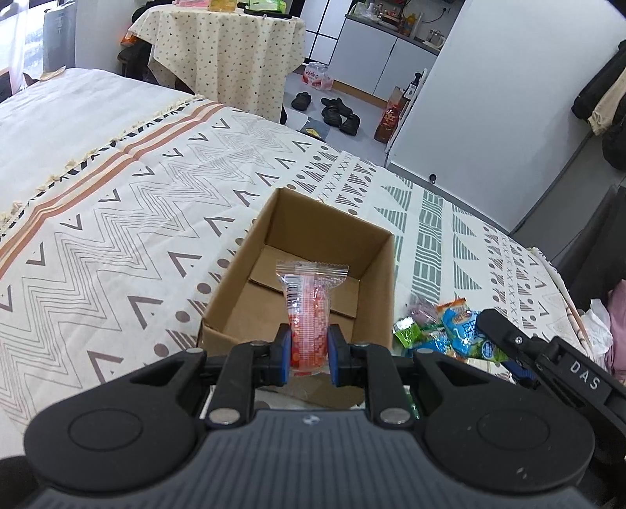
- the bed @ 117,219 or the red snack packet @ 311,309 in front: the red snack packet
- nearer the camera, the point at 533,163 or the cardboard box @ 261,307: the cardboard box @ 261,307
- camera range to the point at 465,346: 0.186 metres
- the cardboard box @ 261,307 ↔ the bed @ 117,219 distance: 0.248 metres
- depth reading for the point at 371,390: 0.071 metres
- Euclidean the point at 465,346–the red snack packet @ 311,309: 0.130 metres
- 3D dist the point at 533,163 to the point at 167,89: 1.706 metres
